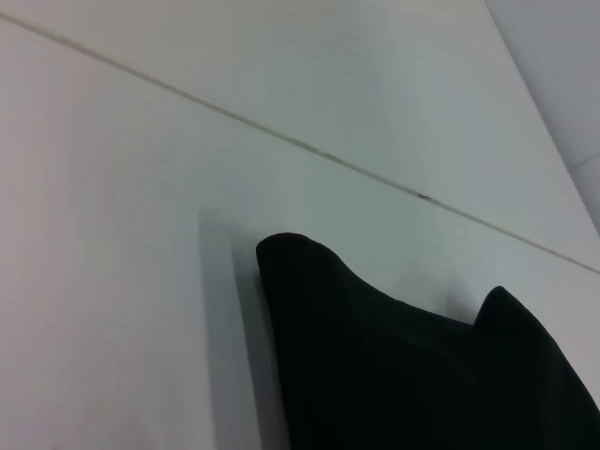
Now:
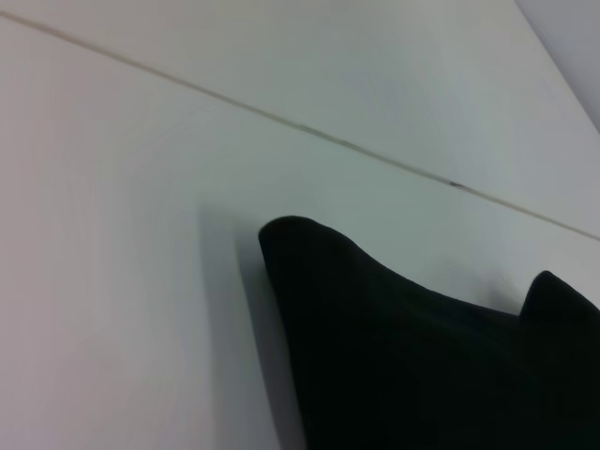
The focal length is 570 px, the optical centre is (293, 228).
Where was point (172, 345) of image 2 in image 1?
[179, 348]
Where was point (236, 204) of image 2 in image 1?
[233, 216]
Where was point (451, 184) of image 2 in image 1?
[420, 196]
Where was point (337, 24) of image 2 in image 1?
[325, 35]
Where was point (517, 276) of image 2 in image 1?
[472, 285]
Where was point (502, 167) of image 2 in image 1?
[466, 180]
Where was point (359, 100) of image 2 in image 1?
[343, 113]
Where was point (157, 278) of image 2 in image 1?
[166, 286]
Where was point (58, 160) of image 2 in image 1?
[81, 174]
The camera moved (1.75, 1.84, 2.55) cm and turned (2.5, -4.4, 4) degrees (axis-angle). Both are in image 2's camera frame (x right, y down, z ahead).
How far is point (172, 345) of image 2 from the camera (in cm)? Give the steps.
In image 1: (179, 348)
Lens distortion: small
Without the rotation = (179, 348) rotated by (-2.5, 4.4, -4) degrees = (232, 379)
Parallax in x = 232 - 172 = 60 px
Pixels from centre = 232 - 293 = -61 px
Depth = (focal length * move right - pixels from centre * move ahead) / parallax = (570 * 1.75 - (-61) * 2.55) / 60 = (997.5 - (-155.55)) / 60 = 1153.05 / 60 = 19.2 cm
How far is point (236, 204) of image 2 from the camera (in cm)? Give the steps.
In image 1: (233, 216)
Lens distortion: small
Without the rotation = (233, 216) rotated by (-2.5, 4.4, -4) degrees = (277, 244)
Parallax in x = 277 - 236 = 41 px
Pixels from centre = 277 - 293 = -16 px
Depth = (focal length * move right - pixels from centre * move ahead) / parallax = (570 * 1.75 - (-16) * 2.55) / 41 = (997.5 - (-40.8)) / 41 = 1038.3 / 41 = 25.3 cm
